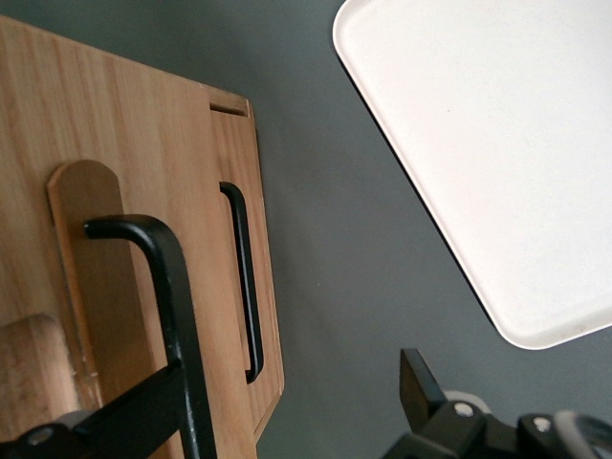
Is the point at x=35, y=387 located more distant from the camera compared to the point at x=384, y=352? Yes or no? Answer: No.
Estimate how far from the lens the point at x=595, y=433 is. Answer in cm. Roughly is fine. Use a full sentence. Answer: From where the picture was taken, the point at x=595, y=433 is about 9 cm away.
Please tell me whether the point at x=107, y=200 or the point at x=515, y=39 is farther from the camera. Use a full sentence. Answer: Of the point at x=107, y=200 and the point at x=515, y=39, the camera is farther from the point at x=515, y=39.
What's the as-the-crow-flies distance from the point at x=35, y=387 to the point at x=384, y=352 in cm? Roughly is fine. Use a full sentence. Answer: The vector from the point at x=35, y=387 to the point at x=384, y=352 has a length of 35 cm.
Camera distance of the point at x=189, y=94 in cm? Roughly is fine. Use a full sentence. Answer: The depth at the point at x=189, y=94 is 23 cm.
